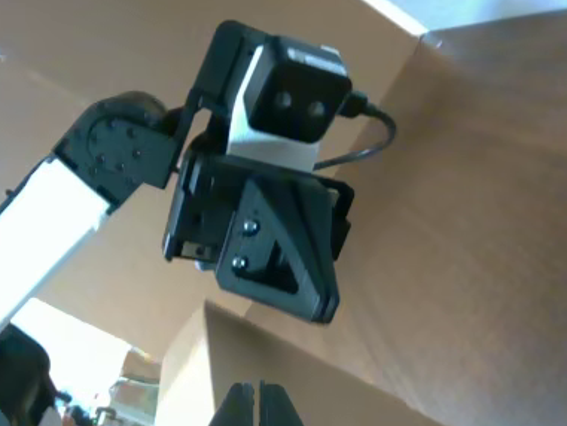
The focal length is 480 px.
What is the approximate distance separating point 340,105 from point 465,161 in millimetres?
333

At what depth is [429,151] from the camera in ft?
2.036

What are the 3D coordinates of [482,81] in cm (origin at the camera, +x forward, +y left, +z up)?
(58.8, -23.6, 15.6)

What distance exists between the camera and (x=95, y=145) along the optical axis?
312mm

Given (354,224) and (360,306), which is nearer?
(360,306)

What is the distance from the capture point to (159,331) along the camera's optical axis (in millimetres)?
919

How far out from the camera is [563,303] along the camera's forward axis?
338 mm

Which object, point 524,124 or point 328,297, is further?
point 524,124

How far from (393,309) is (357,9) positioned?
1.704ft

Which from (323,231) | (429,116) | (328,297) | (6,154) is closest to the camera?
(328,297)

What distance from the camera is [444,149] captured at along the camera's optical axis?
58.8 cm

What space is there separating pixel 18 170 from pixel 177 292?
1.154ft

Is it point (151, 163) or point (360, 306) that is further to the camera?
point (360, 306)

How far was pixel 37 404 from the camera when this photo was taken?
413mm

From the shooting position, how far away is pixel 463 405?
1.204 feet

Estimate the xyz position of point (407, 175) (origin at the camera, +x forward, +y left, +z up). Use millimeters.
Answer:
(641, -160, 49)

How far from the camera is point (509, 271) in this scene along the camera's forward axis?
0.397 meters

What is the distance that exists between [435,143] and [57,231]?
45.8 centimetres

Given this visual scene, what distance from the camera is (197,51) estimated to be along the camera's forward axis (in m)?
0.786

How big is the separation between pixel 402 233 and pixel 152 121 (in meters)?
0.352

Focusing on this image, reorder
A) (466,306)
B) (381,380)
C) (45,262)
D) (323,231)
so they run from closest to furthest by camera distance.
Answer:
(323,231) → (45,262) → (466,306) → (381,380)

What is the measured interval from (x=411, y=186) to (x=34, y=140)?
0.612 meters

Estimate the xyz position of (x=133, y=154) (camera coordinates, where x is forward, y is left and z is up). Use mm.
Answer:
(315, 99, 39)
